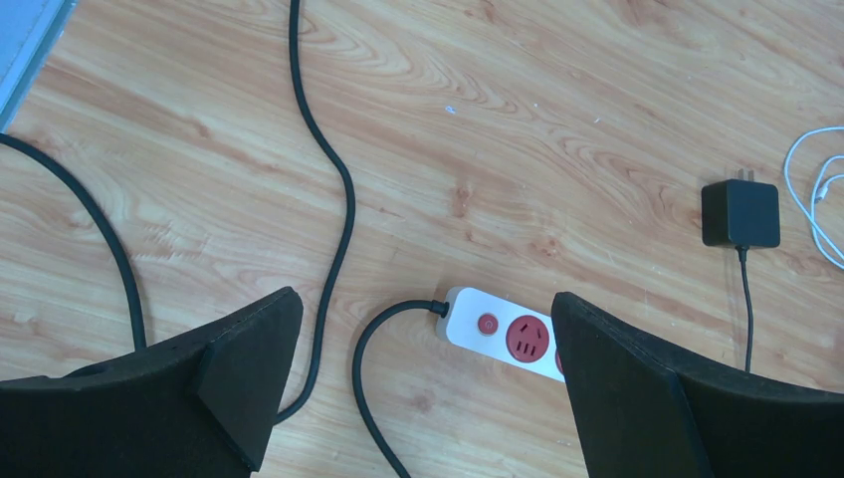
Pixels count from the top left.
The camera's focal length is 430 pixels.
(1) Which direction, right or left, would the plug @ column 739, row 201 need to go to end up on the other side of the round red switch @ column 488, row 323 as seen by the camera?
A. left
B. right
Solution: A.
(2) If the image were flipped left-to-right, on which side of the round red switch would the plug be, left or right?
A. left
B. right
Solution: A.
